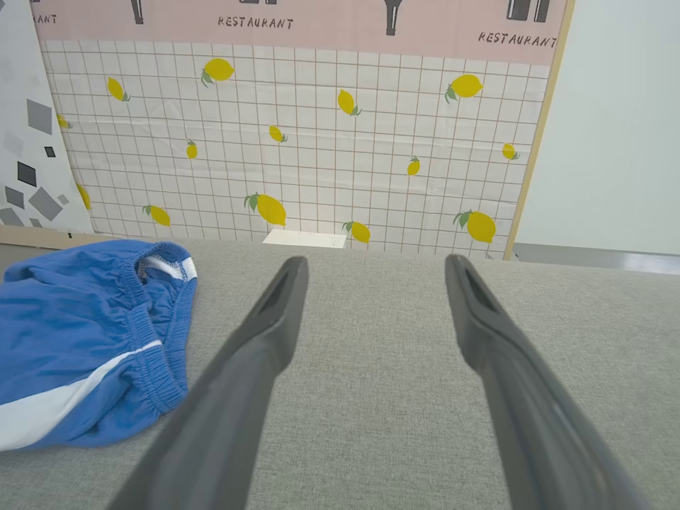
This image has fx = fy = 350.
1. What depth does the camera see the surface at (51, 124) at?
Around 95.9 centimeters.
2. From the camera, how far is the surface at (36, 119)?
About 95.8 centimeters from the camera.
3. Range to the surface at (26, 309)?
25.5 centimeters, roughly.
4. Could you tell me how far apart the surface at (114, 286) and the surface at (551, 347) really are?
My estimate is 40.0 centimeters.
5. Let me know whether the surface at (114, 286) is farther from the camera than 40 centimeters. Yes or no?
No
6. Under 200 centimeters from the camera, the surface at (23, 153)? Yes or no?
Yes
